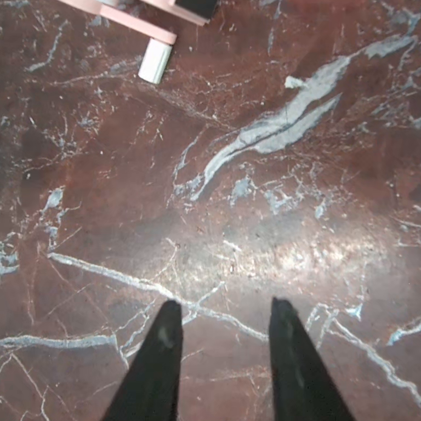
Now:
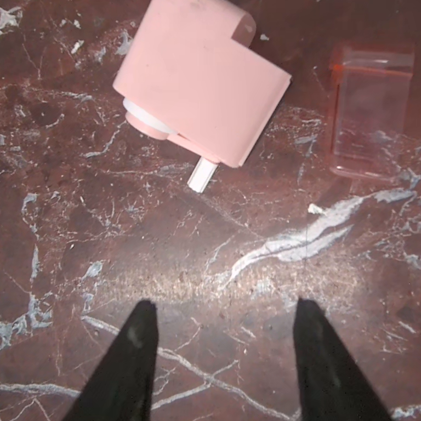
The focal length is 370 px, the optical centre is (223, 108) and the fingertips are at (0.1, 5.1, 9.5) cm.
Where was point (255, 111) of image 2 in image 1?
out of view
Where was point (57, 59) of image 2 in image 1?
out of view
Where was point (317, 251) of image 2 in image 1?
[301, 133]
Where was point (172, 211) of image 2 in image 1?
[129, 116]
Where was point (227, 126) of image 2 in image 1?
out of view
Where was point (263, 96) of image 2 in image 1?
out of view
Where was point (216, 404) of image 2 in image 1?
[206, 337]
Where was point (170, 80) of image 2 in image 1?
out of view
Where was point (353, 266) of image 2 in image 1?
[348, 145]
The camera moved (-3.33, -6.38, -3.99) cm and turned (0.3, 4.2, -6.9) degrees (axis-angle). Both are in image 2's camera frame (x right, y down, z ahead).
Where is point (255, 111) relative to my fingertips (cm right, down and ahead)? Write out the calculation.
In image 1: out of view, so can't triangulate
Depth ~ 17.2 cm
Right of the camera = (x - centre x) * depth / focal length = (255 - 223) * 17.2 / 370 = 1.5 cm
Down from the camera = (y - centre y) * depth / focal length = (111 - 108) * 17.2 / 370 = 0.1 cm
Offset = (right, down, depth) - fingertips = (1.5, 0.1, 17.2) - (0.1, 5.1, 9.5) = (1.4, -5.0, 7.7) cm
If I closed now, would that point be between the fingertips? no
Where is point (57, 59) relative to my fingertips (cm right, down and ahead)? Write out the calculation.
In image 1: out of view, so can't triangulate
Depth ~ 24.9 cm
Right of the camera ~ -11.2 cm
Down from the camera ~ -3.1 cm
Offset = (right, down, depth) - fingertips = (-11.2, -3.1, 24.9) - (0.1, 5.1, 9.5) = (-11.3, -8.2, 15.4) cm
If I closed now, would that point be between the fingertips? no
